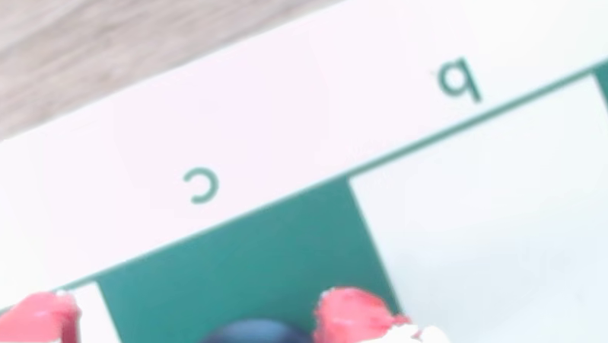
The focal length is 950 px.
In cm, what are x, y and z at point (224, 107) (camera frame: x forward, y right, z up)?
(13.0, -1.1, 0.9)

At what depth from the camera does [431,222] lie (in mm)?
127

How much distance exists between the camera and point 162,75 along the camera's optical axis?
0.433ft

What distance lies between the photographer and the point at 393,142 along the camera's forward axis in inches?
5.07

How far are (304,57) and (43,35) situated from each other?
3.8 cm

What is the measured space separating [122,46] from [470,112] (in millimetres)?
50

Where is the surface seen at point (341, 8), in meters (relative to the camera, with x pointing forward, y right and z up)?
(0.131, 0.005, 0.023)

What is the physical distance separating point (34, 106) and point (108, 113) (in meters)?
0.01

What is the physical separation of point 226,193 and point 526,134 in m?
0.04

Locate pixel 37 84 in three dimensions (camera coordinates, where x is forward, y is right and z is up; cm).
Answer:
(13.3, -3.9, 1.3)

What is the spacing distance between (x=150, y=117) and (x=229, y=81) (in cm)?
1.2

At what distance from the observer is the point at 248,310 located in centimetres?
12.7

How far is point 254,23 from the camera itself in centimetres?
13.2

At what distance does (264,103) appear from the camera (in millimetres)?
130

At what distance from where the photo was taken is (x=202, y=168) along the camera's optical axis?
0.13 metres

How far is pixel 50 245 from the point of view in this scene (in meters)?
0.13

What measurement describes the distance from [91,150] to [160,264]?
19 millimetres

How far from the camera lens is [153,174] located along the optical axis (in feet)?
0.42
